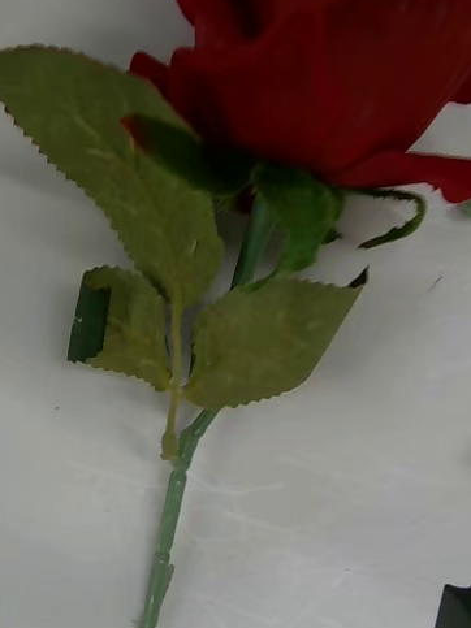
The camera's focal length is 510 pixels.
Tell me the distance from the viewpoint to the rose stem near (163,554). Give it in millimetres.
about 162 millimeters

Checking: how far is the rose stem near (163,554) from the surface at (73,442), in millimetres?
about 48 millimeters

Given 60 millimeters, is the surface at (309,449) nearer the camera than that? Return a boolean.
false

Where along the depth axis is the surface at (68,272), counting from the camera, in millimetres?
about 146 millimeters

